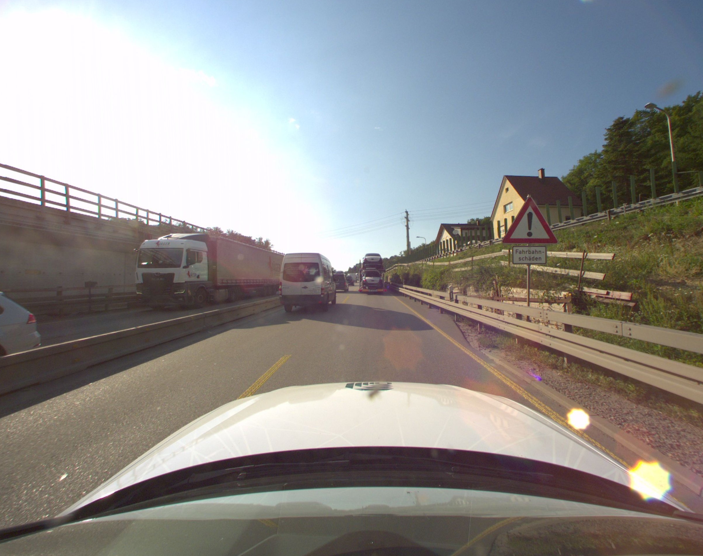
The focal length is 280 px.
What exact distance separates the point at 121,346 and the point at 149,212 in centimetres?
1811

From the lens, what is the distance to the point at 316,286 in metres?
11.5

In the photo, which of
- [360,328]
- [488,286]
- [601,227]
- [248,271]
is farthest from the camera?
[248,271]

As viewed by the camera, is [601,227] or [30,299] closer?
[30,299]

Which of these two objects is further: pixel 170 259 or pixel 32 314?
pixel 170 259

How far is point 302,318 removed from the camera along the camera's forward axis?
1089 cm

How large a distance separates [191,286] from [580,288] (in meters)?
15.6

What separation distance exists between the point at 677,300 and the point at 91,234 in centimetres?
2346

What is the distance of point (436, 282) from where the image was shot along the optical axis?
59.3ft

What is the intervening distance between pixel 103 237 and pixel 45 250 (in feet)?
8.19

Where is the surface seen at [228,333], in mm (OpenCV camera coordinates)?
(-3507, 1568, 8274)

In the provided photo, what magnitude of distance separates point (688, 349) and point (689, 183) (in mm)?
39381

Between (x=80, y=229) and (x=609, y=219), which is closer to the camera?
(x=609, y=219)

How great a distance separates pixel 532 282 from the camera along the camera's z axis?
333 inches

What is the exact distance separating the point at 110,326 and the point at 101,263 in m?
11.1

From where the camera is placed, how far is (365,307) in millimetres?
14390

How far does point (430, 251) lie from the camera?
3047 cm

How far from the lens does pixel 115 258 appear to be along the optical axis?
62.2 ft

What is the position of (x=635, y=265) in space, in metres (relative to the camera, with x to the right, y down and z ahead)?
(7.31, -0.31, 6.91)

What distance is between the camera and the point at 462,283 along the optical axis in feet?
42.1

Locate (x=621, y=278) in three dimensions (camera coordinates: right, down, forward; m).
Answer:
(6.78, 0.02, 6.76)

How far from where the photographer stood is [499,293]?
10411mm

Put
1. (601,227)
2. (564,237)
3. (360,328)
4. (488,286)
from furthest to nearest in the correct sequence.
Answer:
(564,237), (601,227), (488,286), (360,328)
